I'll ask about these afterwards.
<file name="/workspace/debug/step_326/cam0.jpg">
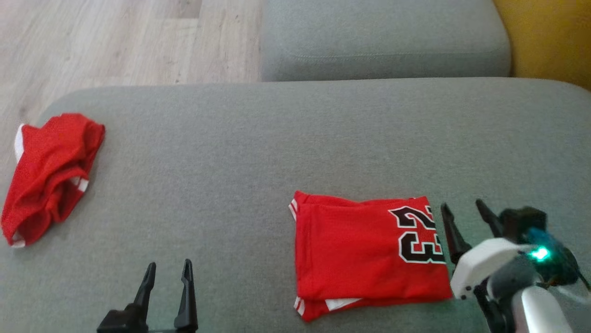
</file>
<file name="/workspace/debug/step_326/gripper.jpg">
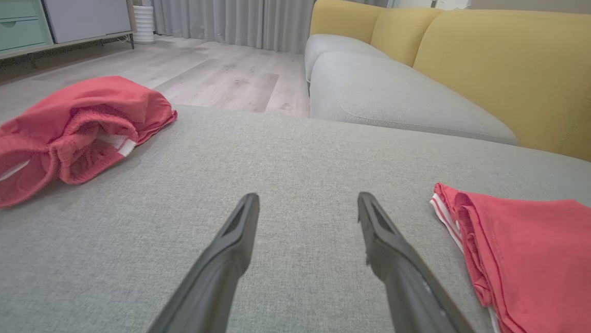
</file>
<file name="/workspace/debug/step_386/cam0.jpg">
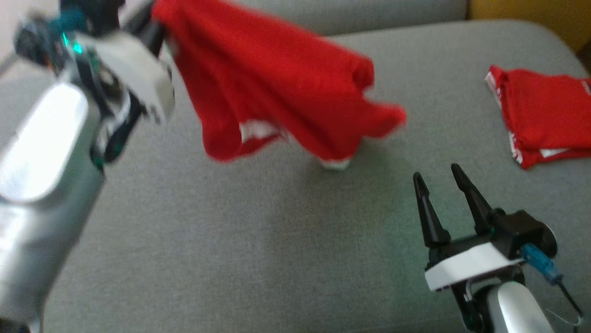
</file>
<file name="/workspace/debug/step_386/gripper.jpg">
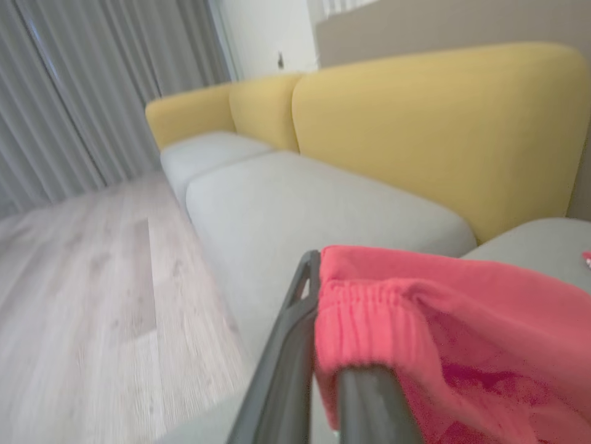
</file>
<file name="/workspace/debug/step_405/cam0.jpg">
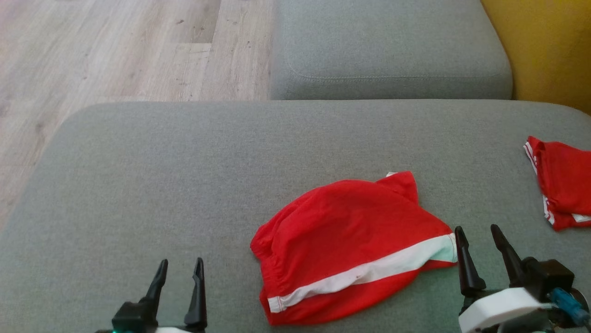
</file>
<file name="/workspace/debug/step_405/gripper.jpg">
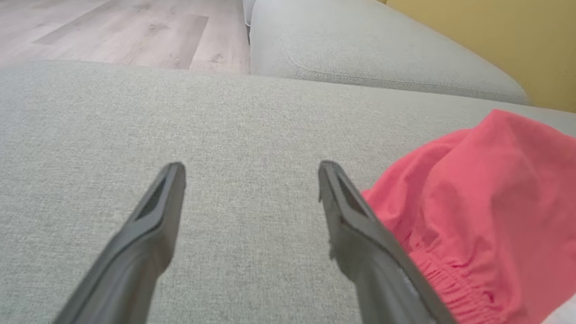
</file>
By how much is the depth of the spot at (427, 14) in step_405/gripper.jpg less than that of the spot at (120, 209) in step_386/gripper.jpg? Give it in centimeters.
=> 115.4 centimetres
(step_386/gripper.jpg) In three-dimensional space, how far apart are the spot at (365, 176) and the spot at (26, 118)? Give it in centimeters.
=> 321.5 centimetres
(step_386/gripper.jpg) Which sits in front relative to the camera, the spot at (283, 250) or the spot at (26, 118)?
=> the spot at (283, 250)
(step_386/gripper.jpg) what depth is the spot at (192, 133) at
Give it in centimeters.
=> 255.3 centimetres
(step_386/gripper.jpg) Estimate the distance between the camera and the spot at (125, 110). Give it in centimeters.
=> 309.9 centimetres
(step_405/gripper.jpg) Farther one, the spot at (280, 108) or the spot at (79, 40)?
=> the spot at (79, 40)
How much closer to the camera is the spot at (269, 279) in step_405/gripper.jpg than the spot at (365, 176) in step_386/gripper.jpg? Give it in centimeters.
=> 90.2 centimetres
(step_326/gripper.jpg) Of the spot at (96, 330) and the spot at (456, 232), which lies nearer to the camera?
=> the spot at (96, 330)
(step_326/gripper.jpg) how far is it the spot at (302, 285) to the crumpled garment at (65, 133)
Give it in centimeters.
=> 26.4 centimetres
